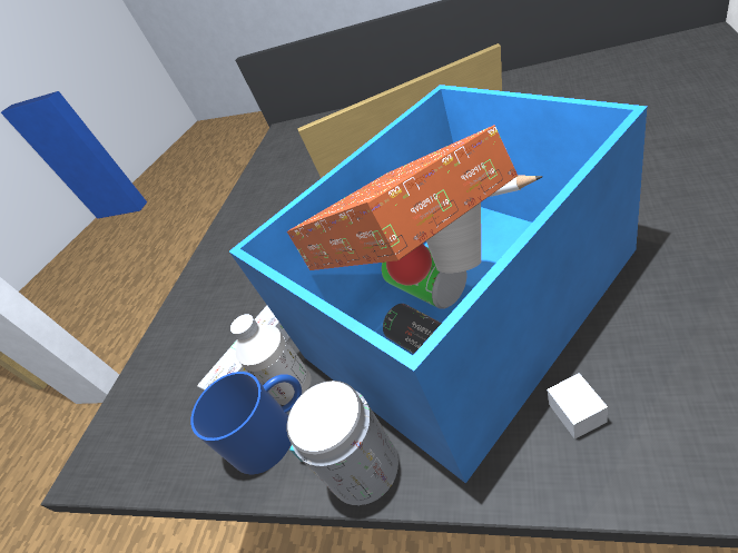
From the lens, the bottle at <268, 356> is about 0.595 meters away.
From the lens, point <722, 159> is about 0.709 meters away.
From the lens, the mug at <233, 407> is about 0.635 meters away.
